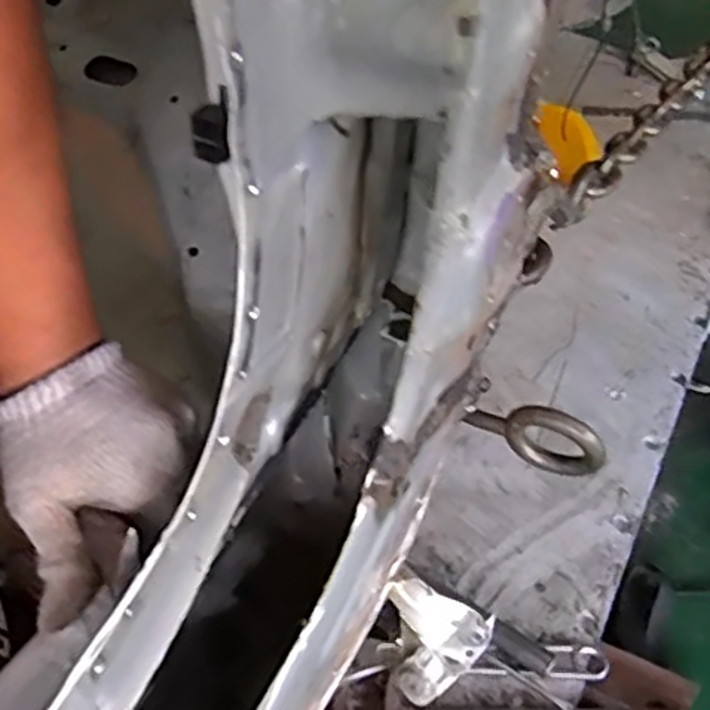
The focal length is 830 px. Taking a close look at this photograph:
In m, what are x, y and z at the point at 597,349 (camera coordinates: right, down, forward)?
(0.361, -0.009, 1.235)

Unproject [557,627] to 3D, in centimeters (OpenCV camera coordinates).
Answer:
(22.1, 29.6, 92.4)

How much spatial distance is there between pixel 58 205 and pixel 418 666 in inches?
16.78

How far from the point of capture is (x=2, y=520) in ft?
1.94

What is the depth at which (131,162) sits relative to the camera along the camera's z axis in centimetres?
72.7

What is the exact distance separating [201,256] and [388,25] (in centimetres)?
34.7

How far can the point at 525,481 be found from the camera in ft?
3.49

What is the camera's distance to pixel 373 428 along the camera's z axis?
24.55 inches

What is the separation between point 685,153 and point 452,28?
1.57 metres

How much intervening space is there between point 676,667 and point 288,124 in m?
1.39

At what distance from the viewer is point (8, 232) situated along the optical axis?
14.71 inches

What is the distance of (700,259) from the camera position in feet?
4.63

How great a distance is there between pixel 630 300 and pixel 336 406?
33.56 inches

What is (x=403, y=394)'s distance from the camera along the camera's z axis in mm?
401

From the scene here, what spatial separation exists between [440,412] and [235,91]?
0.752 ft

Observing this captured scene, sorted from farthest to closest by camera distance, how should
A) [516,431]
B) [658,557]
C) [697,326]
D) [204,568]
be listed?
[658,557]
[697,326]
[516,431]
[204,568]

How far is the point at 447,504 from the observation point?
40.40 inches

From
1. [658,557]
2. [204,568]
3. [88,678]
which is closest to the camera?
[88,678]

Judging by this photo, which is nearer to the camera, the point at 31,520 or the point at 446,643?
the point at 31,520

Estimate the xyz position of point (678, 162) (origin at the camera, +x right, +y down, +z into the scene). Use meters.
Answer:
(0.658, -0.392, 1.667)

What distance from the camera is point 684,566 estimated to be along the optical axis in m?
1.54

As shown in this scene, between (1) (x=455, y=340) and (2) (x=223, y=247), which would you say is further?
(2) (x=223, y=247)
